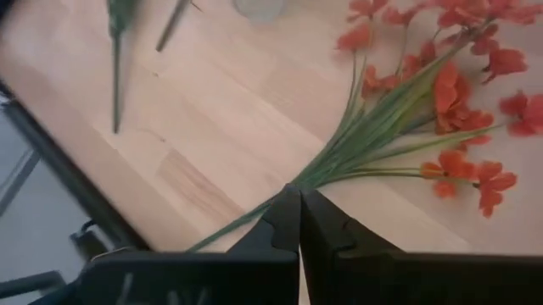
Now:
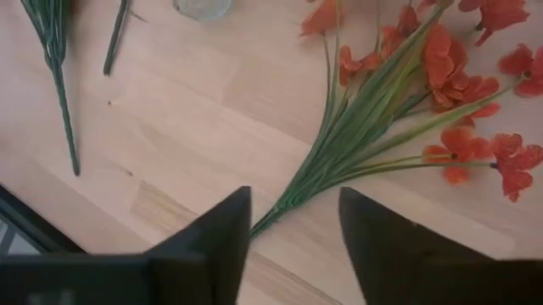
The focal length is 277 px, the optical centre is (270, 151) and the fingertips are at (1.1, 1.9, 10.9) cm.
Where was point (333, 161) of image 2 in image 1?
[342, 159]
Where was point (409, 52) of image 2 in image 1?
[423, 80]
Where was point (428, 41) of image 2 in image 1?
[439, 74]
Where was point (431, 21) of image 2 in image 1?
[446, 57]
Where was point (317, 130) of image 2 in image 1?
[333, 131]
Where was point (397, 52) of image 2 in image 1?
[414, 77]
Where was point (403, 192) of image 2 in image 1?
[395, 196]
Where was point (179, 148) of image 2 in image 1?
[210, 125]
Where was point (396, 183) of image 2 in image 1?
[391, 187]
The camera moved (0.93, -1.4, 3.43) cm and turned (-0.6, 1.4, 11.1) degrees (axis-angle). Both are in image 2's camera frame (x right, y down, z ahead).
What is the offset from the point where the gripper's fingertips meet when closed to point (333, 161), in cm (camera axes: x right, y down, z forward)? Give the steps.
In image 1: (342, 159)
Lens distortion: small
Corrected for the turn = (342, 159) rotated by (0.6, -1.4, -11.1) degrees = (335, 143)
Parallax in y = 143 - 161 = -18 px
Pixels from centre = 143 - 151 = -8 px
Depth = (focal length * move down - pixels from centre * move ahead) / parallax = (277 * (-1.4) - (-8) * 3.43) / (-18) = (-387.8 - (-27.44)) / (-18) = -360.36 / (-18) = 20.0 cm
Right of the camera = (x - centre x) * depth / focal length = (333 - 270) * 20.0 / 277 = 4.5 cm
Down from the camera = (y - centre y) * depth / focal length = (161 - 151) * 20.0 / 277 = 0.7 cm
Offset = (right, down, depth) - fingertips = (4.5, 0.7, 20.0) - (1.1, 1.9, 10.9) = (3.4, -1.2, 9.1) cm
Is that point where the fingertips would close? no
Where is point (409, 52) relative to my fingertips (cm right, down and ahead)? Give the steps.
In image 1: (423, 80)
Lens distortion: small, but the point shifts too little to triangulate reliably
Estimated depth ≈ 18.4 cm
Right of the camera = (x - centre x) * depth / focal length = (409 - 270) * 18.4 / 277 = 9.2 cm
Down from the camera = (y - centre y) * depth / focal length = (52 - 151) * 18.4 / 277 = -6.6 cm
Offset = (right, down, depth) - fingertips = (9.2, -6.6, 18.4) - (1.1, 1.9, 10.9) = (8.1, -8.5, 7.5) cm
Is that point where the fingertips would close? no
